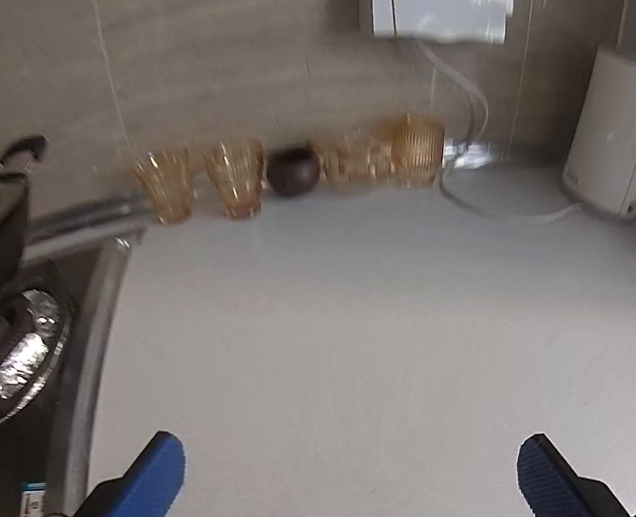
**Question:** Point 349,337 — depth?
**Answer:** 373 mm.

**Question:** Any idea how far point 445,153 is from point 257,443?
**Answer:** 516 mm.

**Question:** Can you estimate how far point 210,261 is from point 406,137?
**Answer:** 307 mm.

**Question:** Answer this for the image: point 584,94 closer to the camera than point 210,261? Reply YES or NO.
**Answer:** NO.

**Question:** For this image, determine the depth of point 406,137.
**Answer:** 547 mm.

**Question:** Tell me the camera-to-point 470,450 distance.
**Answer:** 274 mm.

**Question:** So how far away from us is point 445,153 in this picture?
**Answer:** 623 mm.

